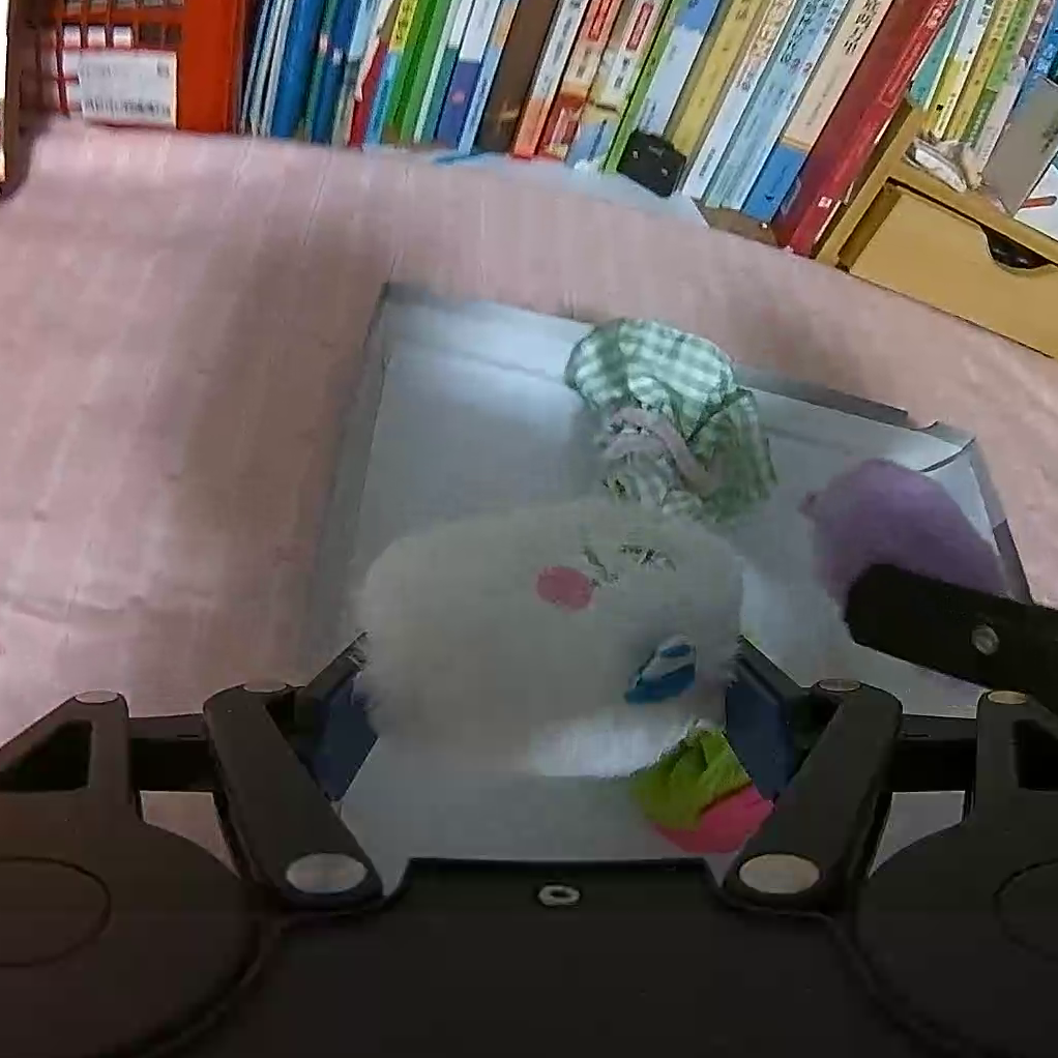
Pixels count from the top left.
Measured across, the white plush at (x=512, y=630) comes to 2.5 inches.
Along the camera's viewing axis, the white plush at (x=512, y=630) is 4.8 inches out.
